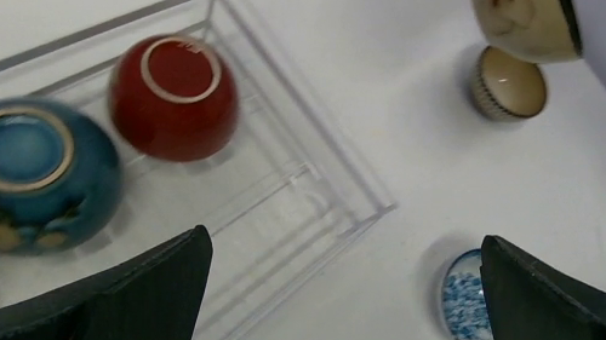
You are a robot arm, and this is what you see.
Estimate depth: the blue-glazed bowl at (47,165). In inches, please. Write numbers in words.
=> Thirteen inches
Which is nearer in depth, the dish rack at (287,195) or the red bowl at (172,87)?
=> The red bowl
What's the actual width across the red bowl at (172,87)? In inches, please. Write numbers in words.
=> Four inches
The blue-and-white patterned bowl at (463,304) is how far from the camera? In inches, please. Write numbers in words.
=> Twenty-one inches
